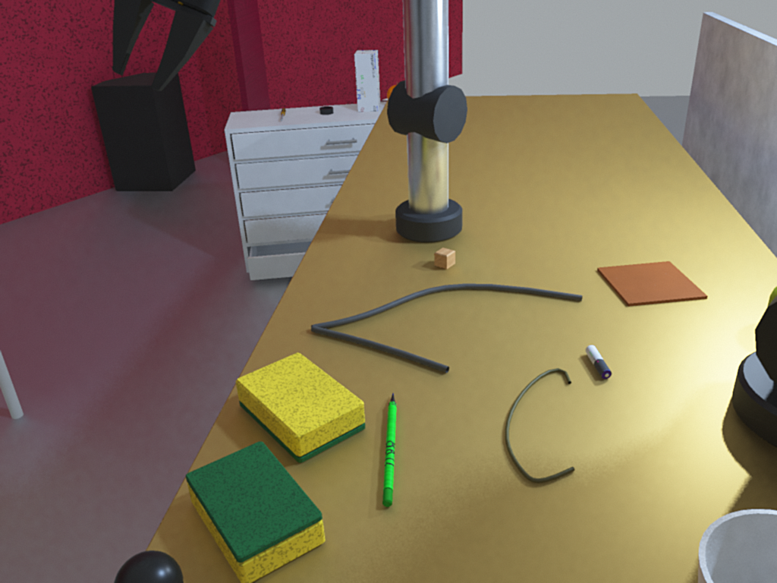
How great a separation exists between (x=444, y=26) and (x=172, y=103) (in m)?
2.779

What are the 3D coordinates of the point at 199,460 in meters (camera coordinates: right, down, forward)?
(-0.158, 0.141, 0.580)

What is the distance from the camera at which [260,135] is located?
90.15 inches

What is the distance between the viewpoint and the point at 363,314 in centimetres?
77.0

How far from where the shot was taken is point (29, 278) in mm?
2559

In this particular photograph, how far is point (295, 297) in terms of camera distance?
826 millimetres

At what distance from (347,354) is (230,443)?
0.164 m

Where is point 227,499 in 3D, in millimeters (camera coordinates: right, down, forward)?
(-116, 149, 499)

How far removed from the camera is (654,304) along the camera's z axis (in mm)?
776

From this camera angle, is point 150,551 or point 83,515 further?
point 83,515

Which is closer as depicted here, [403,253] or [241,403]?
[241,403]

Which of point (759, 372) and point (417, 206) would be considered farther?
point (417, 206)

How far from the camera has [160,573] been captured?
1.418ft

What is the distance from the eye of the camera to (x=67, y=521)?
149.2 centimetres

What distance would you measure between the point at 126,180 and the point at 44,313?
120.1cm

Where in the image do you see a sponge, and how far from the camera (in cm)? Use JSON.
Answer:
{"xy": [255, 511], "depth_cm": 48.8}

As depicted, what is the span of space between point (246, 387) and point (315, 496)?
129 millimetres

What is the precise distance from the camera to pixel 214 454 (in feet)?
1.921
